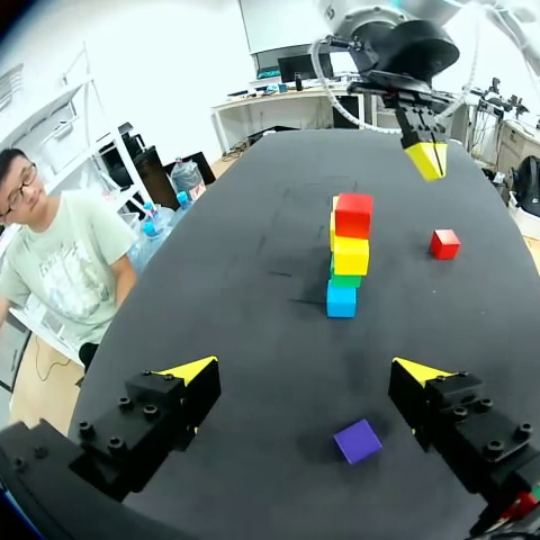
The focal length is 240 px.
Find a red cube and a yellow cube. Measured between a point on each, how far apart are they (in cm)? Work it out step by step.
Red cube: pixel (443, 244), depth ≈ 27.2 cm
Yellow cube: pixel (351, 252), depth ≈ 20.3 cm
Gap across the image ≈ 14.5 cm
Depth gap = 27.2 − 20.3 = 6.9 cm
Distance = √(gap across the image² + depth gap²) = √(14.5² + 6.9²) = 16.1 cm
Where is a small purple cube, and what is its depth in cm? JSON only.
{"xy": [358, 441], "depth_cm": 15.4}
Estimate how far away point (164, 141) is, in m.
1.830
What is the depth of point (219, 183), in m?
0.521
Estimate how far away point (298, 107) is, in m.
2.528
